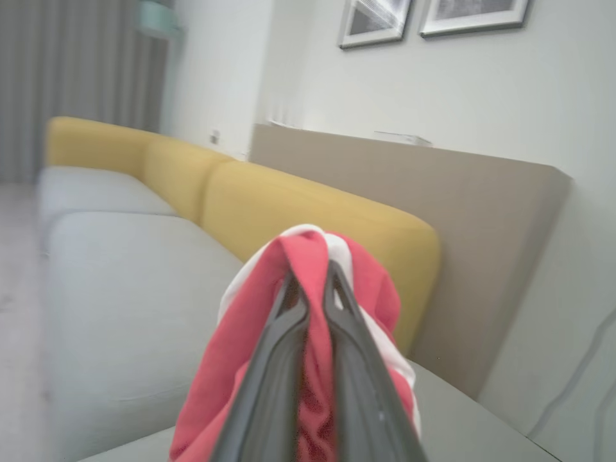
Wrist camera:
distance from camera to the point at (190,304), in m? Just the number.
0.762
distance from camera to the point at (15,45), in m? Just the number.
2.499
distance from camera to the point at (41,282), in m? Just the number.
1.345
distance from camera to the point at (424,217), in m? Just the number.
1.022
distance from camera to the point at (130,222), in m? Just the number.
1.269
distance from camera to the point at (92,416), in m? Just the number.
0.487
